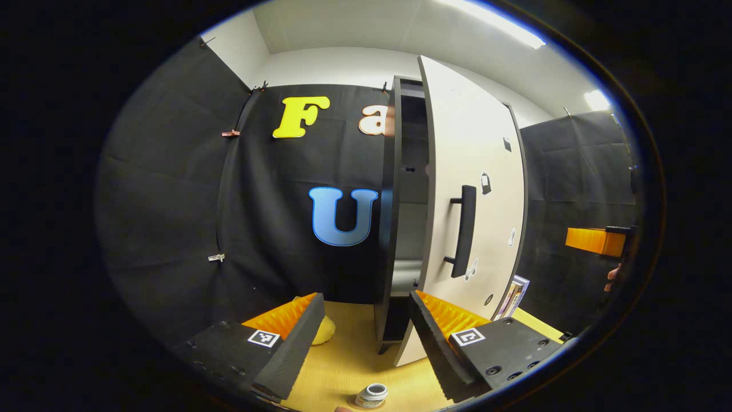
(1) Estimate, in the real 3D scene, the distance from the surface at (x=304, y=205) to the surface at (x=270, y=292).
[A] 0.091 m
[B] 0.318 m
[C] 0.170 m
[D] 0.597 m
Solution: [D] 0.597 m
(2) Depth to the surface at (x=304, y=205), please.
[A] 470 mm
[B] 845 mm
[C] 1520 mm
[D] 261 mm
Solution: [B] 845 mm
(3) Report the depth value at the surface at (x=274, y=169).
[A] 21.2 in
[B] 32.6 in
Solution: [B] 32.6 in
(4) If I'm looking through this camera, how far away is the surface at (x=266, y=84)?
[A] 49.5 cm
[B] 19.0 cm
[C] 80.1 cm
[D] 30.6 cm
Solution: [C] 80.1 cm
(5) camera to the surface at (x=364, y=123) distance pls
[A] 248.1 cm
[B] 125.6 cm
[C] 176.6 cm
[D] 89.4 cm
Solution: [D] 89.4 cm
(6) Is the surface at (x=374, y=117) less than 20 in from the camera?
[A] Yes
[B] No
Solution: [B] No
